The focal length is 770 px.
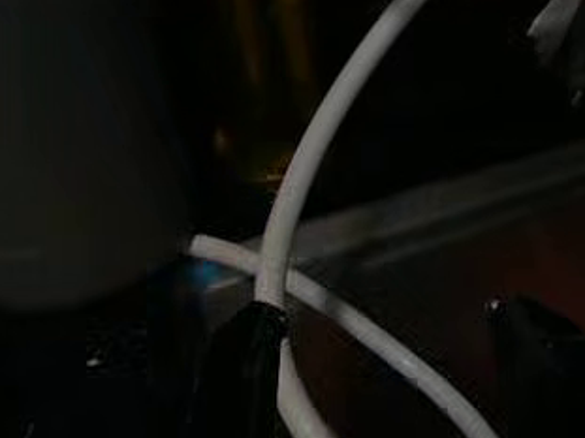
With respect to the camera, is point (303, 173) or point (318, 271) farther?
point (318, 271)

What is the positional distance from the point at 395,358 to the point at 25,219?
169mm

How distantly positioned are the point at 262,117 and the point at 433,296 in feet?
0.42

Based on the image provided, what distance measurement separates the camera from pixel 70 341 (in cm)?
31.8

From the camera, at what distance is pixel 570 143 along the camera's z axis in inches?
16.05

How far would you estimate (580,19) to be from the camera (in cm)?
40.9

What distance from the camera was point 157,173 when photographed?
0.33 m

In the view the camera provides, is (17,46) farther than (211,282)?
No

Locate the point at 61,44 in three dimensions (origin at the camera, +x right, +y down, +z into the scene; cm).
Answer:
(-8.4, -6.4, 27.8)

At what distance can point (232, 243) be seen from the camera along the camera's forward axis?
1.189ft

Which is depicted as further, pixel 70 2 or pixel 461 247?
pixel 461 247

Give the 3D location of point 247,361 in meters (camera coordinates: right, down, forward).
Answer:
(-0.005, 0.017, 0.091)

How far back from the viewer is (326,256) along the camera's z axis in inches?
14.91

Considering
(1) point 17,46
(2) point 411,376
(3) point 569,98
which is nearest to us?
(1) point 17,46

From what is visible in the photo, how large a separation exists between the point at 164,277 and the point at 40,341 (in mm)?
62

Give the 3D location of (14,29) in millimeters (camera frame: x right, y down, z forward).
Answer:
(-97, -66, 267)

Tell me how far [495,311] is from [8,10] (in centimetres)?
21.8

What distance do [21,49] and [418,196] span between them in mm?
208

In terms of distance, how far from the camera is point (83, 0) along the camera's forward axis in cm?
27.7

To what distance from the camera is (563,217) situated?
40.3 centimetres

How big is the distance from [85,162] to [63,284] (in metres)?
0.06

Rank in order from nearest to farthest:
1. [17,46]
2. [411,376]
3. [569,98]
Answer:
[17,46] < [411,376] < [569,98]

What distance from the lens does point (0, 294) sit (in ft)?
1.10
